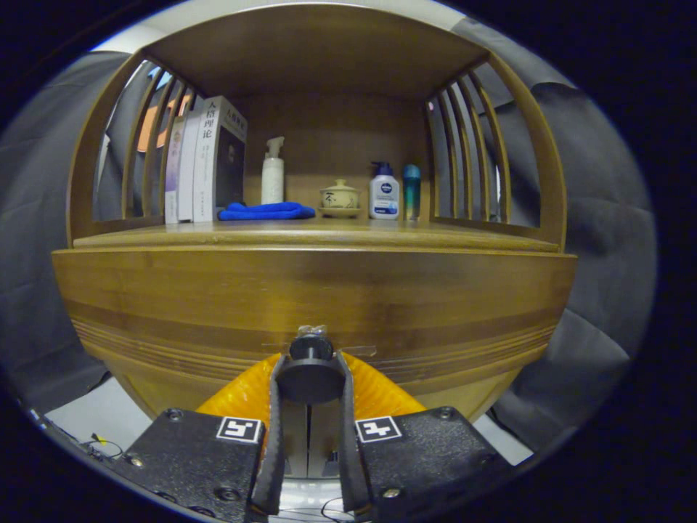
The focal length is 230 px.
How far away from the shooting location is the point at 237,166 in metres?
0.397

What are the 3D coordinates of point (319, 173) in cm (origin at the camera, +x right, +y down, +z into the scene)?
(-5.8, -21.6, 46.8)

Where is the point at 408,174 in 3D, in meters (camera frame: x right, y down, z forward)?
(0.137, -0.216, 0.468)

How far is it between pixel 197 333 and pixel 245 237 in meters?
0.090

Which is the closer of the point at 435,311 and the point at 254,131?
the point at 435,311

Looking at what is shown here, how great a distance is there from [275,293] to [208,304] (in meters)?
0.049

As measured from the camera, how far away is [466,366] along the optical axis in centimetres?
17.3

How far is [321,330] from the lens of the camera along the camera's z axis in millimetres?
147

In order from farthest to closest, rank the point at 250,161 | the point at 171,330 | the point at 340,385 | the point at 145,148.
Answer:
the point at 250,161
the point at 145,148
the point at 171,330
the point at 340,385

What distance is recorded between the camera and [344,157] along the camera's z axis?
1.525 feet

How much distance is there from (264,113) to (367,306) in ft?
1.771

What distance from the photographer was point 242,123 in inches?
14.92

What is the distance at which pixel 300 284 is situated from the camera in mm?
142

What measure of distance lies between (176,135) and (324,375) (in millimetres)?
457

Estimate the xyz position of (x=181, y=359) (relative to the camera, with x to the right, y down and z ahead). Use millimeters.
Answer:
(-132, 93, 137)

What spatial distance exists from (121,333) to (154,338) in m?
0.050

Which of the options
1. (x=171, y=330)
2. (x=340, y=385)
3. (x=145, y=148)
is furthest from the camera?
(x=145, y=148)

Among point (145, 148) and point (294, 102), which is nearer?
point (145, 148)

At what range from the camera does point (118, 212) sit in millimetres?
196

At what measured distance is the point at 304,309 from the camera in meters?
0.145

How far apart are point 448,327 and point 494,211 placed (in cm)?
25.1

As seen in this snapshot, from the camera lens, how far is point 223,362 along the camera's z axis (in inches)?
5.58

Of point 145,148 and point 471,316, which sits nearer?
point 471,316
